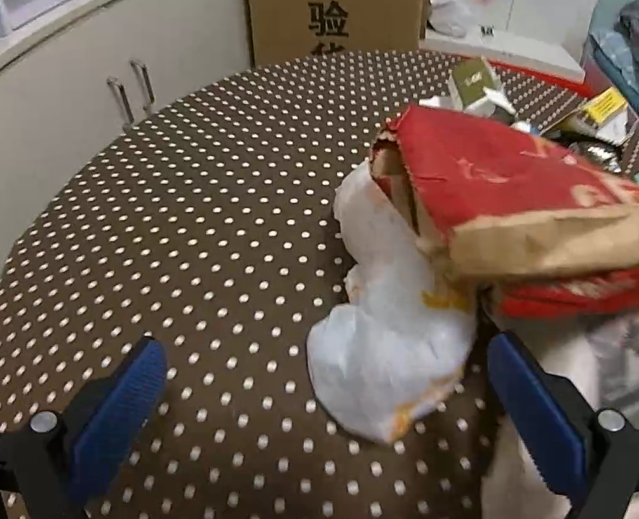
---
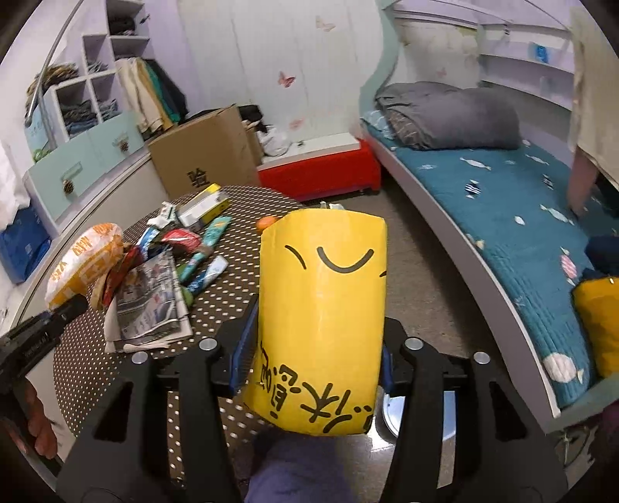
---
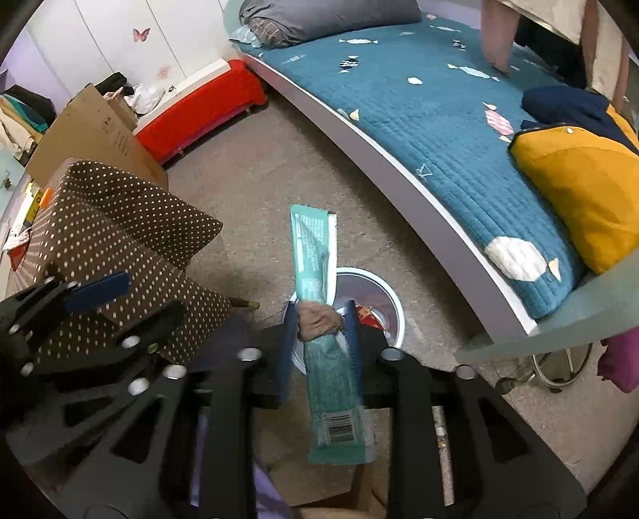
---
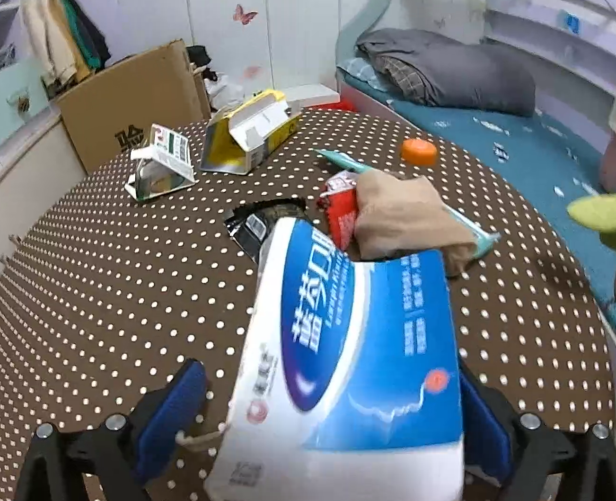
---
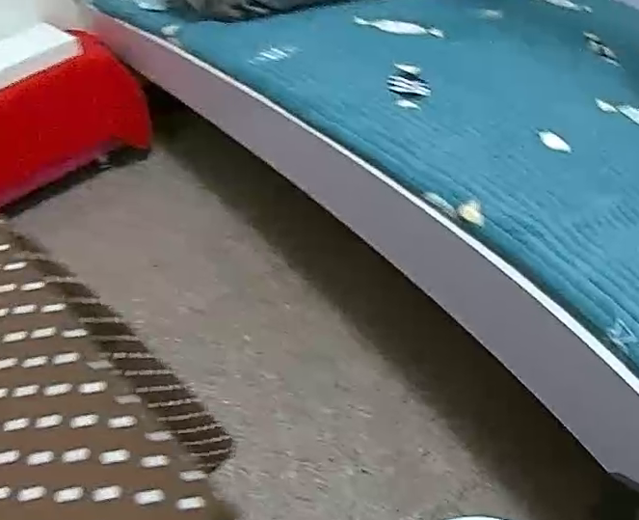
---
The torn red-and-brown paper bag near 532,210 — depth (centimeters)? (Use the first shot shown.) 9.3
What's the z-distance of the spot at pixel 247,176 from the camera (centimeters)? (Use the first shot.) 23.3
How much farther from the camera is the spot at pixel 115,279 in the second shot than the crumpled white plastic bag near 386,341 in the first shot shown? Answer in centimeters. 10.0
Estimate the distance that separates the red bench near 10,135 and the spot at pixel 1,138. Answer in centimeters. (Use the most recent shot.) 2.2
